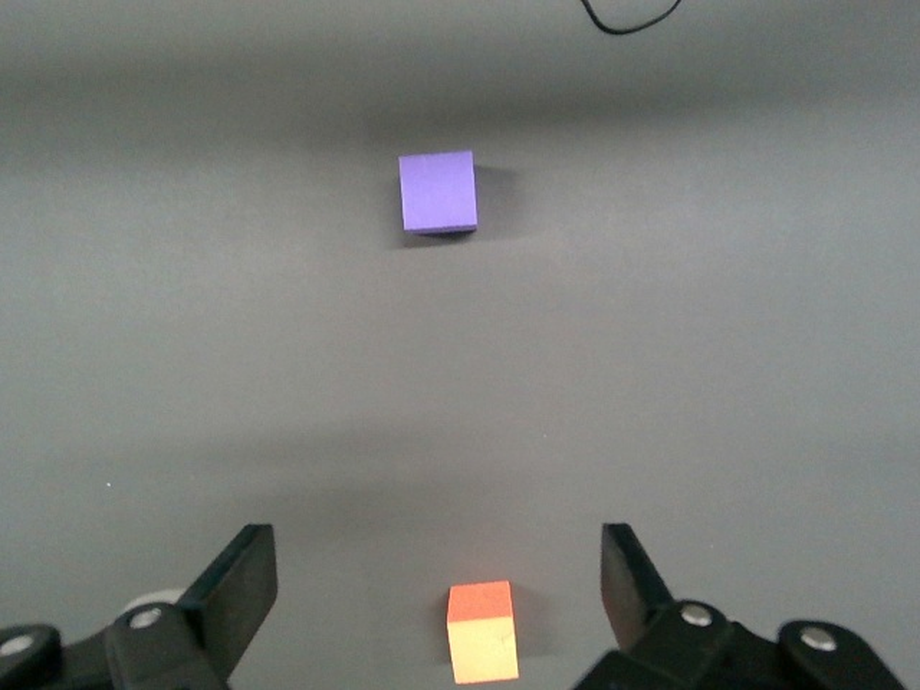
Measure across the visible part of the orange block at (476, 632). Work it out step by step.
Physical size ≈ 6.3 cm
Opposite edges: (447, 636), (515, 629)
Size in pixels = √((515 − 447)² + (636 − 629)²) = 68 px
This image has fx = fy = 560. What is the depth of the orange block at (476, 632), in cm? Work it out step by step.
Distance from the camera = focal length × physical size / size in pixels = 560 × 6.3 / 68 = 51.9 cm
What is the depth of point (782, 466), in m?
0.536
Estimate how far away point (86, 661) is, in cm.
10.3
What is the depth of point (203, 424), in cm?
55.1
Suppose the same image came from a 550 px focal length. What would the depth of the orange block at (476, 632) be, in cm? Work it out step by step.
Distance from the camera = focal length × physical size / size in pixels = 550 × 6.3 / 68 = 51.0 cm
